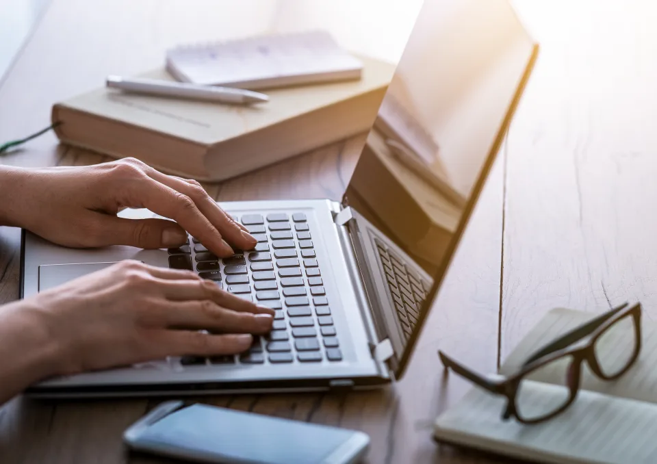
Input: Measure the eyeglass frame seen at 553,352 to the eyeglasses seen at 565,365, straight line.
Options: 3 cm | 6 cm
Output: 3 cm
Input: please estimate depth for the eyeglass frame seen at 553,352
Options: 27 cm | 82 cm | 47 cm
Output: 82 cm
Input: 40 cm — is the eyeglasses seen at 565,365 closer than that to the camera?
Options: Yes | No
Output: No
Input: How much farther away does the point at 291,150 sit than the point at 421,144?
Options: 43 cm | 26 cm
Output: 26 cm
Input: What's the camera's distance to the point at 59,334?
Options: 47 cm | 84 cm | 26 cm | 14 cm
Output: 84 cm
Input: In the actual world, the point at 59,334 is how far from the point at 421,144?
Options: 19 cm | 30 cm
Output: 30 cm
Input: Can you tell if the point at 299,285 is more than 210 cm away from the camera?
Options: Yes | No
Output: No
